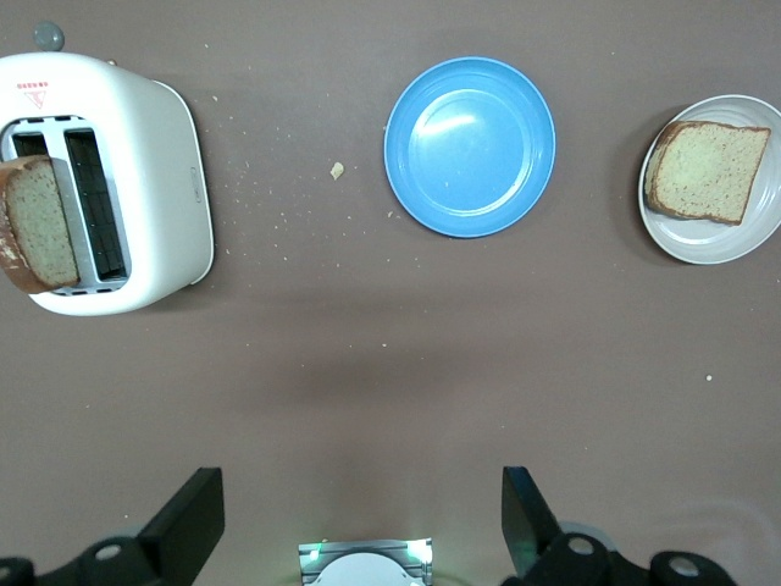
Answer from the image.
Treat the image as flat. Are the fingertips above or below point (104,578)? above
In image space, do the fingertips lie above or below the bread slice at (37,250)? below
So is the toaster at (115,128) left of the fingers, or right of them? left
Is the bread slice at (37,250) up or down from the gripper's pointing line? up
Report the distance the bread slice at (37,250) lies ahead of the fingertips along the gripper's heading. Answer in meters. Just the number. 0.211
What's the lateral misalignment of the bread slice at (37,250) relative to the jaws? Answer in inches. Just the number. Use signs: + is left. 10.7
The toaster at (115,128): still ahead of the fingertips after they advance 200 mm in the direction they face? yes
